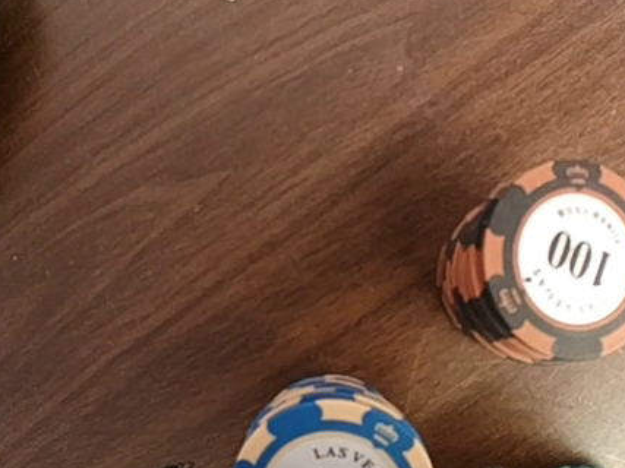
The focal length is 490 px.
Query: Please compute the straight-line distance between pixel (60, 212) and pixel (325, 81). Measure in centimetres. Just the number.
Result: 9.3
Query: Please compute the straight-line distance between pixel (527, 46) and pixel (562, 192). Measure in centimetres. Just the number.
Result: 7.1
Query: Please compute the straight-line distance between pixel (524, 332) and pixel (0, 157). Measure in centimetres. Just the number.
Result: 17.2
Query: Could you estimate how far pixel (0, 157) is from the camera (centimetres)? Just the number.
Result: 15.2
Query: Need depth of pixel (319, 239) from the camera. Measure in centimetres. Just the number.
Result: 13.4
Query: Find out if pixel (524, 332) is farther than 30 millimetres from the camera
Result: yep
